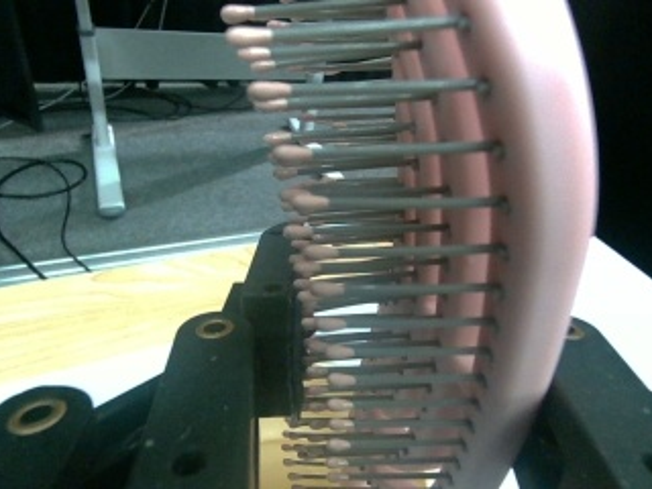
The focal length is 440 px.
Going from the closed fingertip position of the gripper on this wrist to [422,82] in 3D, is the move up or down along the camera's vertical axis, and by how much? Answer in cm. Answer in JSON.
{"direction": "up", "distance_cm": 2.8}

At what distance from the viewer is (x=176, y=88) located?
1.943 m

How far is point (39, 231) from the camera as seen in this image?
1.181 metres

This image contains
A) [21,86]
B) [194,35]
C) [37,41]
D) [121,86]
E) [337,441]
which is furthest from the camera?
[121,86]

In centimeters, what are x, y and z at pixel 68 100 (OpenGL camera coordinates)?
(-97.5, 54.3, -165.4)

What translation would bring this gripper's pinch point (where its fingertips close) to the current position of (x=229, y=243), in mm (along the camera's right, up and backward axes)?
(-291, 10, -1174)

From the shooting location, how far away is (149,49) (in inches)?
53.82

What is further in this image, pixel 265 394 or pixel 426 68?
pixel 265 394

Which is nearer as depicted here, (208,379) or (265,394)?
(208,379)

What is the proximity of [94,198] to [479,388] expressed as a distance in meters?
1.451

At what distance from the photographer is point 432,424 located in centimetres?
7.3

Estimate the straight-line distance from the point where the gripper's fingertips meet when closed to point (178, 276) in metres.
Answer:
0.271

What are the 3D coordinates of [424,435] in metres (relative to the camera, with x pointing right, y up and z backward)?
(0.017, -0.032, -0.075)

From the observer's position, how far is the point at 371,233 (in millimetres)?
80

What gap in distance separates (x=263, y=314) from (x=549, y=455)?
5.1 cm

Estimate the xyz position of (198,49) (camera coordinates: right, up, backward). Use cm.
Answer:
(-41.1, 62.8, -142.0)

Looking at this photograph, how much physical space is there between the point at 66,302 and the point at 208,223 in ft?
3.424

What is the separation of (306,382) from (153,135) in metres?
1.728

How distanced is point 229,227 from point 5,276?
1.888 feet

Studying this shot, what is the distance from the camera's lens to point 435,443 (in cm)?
7.5

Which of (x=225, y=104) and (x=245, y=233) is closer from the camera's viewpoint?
(x=245, y=233)

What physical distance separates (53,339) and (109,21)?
1.569 metres

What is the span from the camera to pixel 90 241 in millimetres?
1189

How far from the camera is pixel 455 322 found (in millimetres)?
64

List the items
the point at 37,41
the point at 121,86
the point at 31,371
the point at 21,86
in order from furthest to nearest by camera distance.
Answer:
the point at 121,86 > the point at 37,41 > the point at 21,86 > the point at 31,371

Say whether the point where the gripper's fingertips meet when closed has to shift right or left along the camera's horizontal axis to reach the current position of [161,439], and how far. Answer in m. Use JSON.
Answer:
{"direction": "left", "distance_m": 0.028}

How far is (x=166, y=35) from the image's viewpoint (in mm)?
1352
